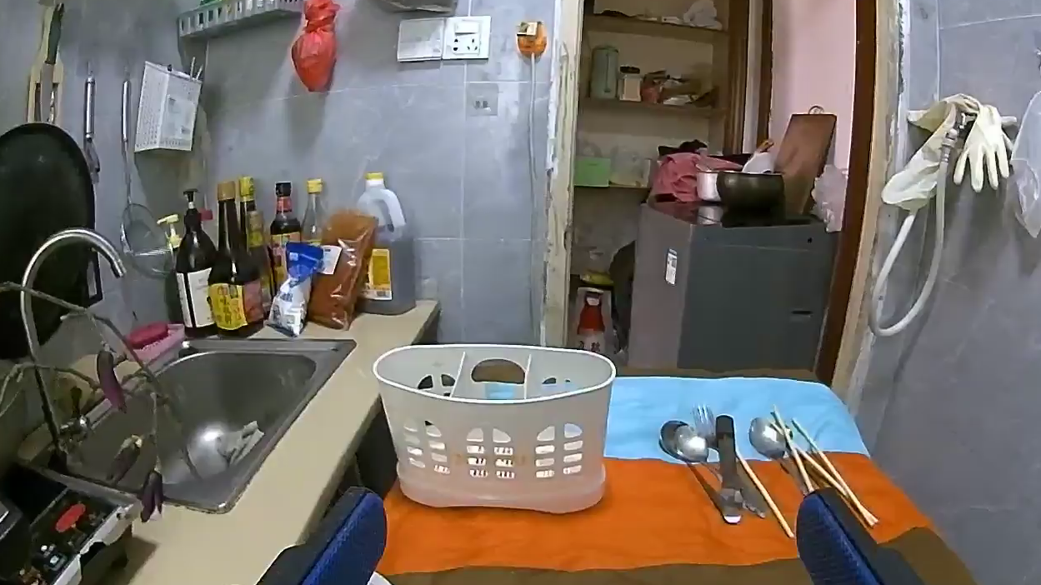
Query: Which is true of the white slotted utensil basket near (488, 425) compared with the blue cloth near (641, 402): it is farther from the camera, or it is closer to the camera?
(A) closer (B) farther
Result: (A)
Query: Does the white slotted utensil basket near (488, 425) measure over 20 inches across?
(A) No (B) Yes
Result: (A)
